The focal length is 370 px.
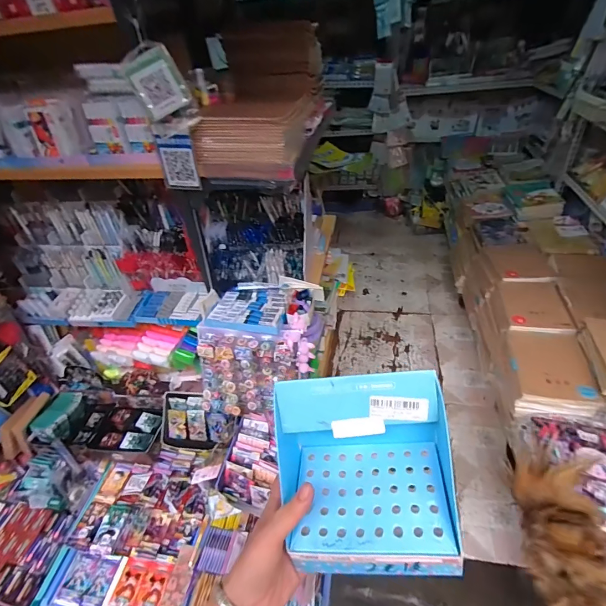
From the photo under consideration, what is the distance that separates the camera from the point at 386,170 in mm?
2365

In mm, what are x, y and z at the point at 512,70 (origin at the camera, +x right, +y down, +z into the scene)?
(1128, -1250, 2003)

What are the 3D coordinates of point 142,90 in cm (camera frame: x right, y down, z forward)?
(-33.7, -44.6, 78.0)

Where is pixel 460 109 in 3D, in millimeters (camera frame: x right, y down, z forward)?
(955, -1174, 2256)

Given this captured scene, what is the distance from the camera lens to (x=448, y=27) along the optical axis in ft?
6.545

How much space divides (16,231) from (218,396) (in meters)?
0.983

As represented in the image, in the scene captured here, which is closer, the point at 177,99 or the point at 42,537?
the point at 177,99

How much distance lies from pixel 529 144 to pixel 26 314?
2503 mm

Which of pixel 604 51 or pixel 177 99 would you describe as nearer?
pixel 177 99

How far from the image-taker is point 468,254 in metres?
1.731

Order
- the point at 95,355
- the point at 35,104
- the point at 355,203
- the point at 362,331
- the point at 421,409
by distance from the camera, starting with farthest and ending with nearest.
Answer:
1. the point at 355,203
2. the point at 362,331
3. the point at 95,355
4. the point at 35,104
5. the point at 421,409

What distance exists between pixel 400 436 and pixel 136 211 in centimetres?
119.9

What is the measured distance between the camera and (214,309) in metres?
1.168

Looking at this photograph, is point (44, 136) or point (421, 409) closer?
point (421, 409)

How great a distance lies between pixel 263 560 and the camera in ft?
1.101

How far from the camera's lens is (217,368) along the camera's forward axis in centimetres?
113.9

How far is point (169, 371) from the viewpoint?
1326 mm

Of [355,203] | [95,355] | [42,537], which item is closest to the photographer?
[42,537]

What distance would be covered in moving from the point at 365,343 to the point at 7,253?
1.428 meters

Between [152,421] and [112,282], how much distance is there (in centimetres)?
51.5

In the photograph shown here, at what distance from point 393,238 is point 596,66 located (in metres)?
1.151

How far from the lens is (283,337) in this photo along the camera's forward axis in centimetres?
108.7

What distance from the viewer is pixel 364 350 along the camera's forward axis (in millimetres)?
1630
